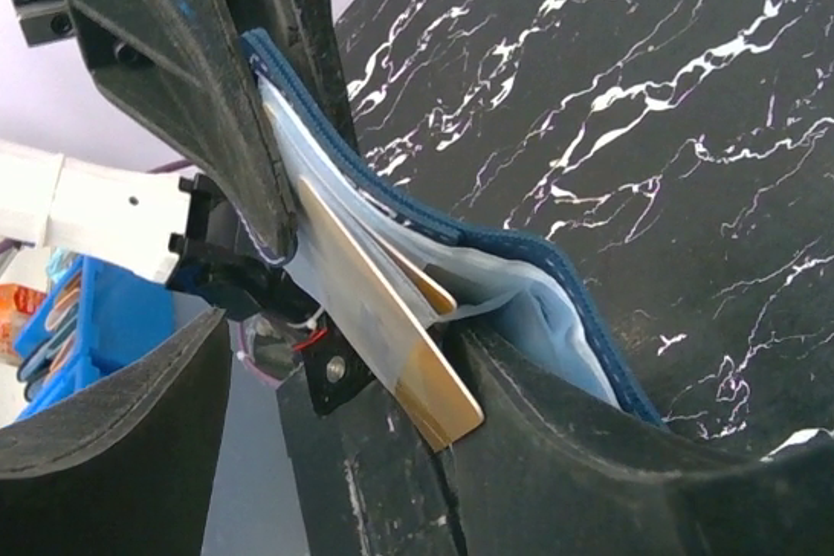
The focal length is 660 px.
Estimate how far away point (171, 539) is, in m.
0.094
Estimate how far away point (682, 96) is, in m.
0.372
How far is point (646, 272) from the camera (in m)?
0.351
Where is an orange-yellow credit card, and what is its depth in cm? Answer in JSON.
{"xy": [371, 313], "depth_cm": 12.7}
